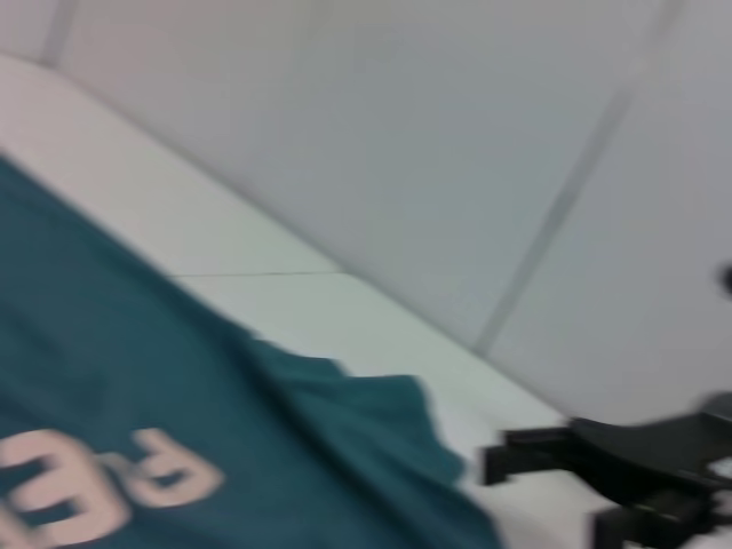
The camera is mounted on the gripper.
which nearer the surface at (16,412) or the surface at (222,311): the surface at (16,412)
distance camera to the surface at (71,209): 58.5 centimetres
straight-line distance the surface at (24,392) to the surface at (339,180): 59.2 centimetres
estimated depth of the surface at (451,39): 80.5 centimetres
